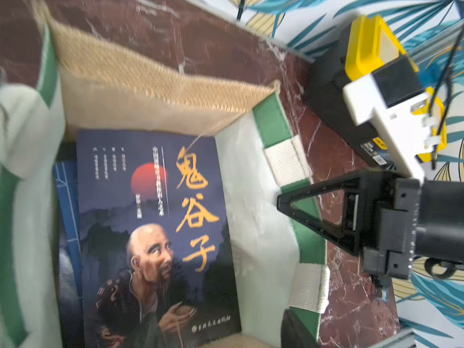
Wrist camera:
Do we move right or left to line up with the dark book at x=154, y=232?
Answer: Left.
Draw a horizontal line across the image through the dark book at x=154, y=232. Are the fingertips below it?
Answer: Yes.
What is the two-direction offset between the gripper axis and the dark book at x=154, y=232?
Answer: Left 2.5 inches; down 2.3 inches.
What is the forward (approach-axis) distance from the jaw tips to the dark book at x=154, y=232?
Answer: Approximately 5.1 inches.
